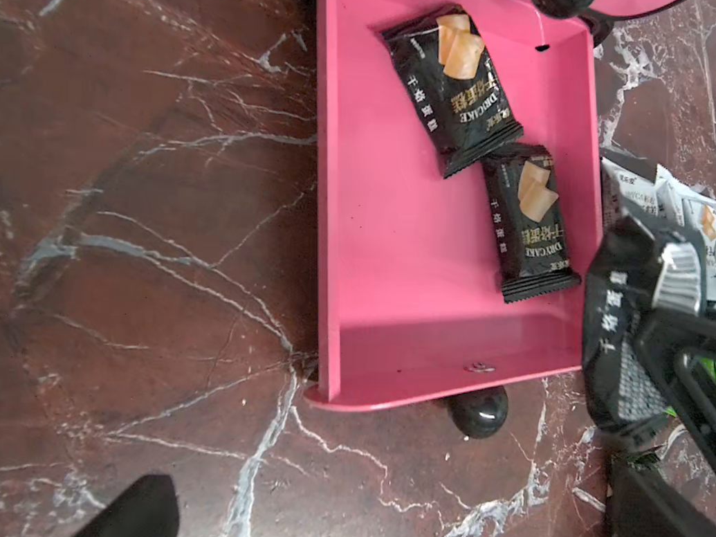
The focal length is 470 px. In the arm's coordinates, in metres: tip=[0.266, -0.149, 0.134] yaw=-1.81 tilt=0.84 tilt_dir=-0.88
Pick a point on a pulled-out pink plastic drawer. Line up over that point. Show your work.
Pulled-out pink plastic drawer: pixel (417, 323)
Where the gripper would land: (235, 400)
Error right in the image ~ 0.088 m
Error up in the image ~ 0.029 m
Image right, in the arm's axes = (cos(yaw), sin(yaw)) = (cos(-1.81), sin(-1.81)) = (-0.237, -0.972)
Image up, in the arm's axes = (-sin(yaw), cos(yaw)) = (0.972, -0.237)
Move = error right * image right + error up * image up = 0.088 * (-0.237, -0.972) + 0.029 * (0.972, -0.237) = (0.007, -0.092) m
New position = tip + move = (0.266, -0.149) + (0.007, -0.092) = (0.273, -0.241) m
Length of the move = sqrt(0.007**2 + (-0.092)**2) = 0.092 m
Lined up before the move (within 0.02 m)? 0.092 >= 0.02, so no
